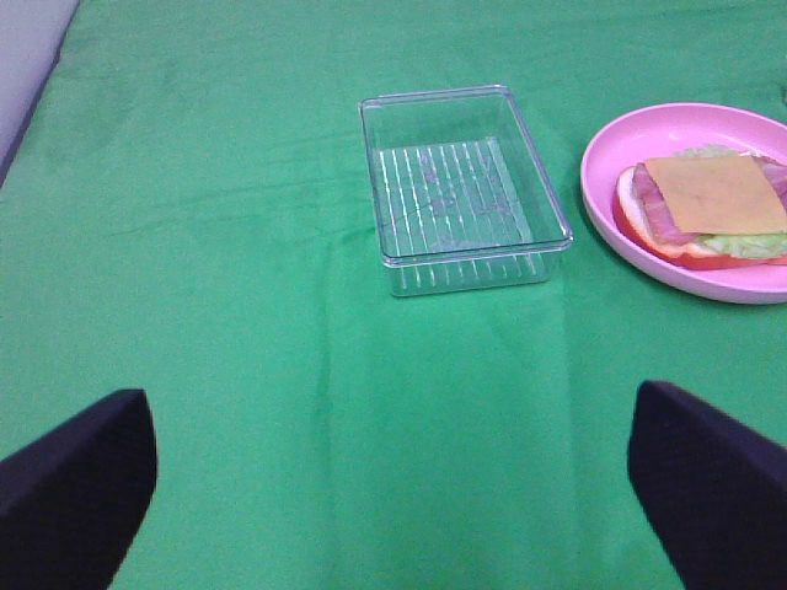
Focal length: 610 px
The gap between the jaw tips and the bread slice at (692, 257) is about 15.2 in.
